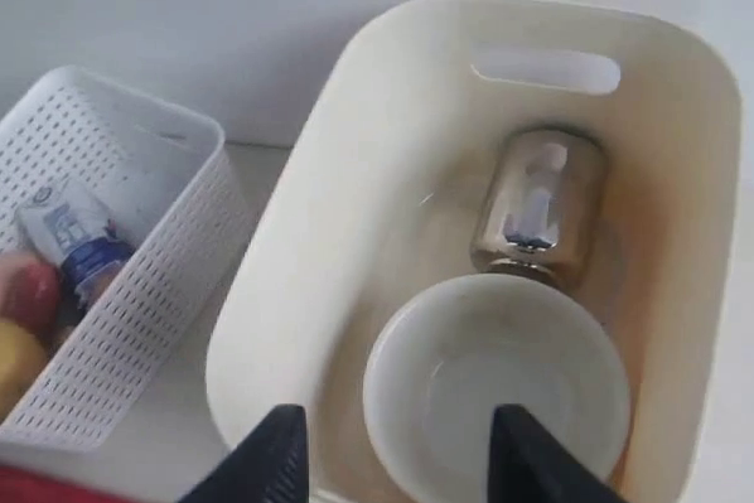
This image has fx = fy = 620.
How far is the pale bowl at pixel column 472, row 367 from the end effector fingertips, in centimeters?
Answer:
23.8
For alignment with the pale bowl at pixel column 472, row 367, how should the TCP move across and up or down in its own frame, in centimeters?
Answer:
right by 4.4, down by 9.8
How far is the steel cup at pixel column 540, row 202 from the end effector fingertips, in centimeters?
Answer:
24.6
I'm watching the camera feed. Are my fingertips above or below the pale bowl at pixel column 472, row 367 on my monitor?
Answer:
below
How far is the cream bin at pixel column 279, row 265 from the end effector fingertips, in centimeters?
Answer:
16.5
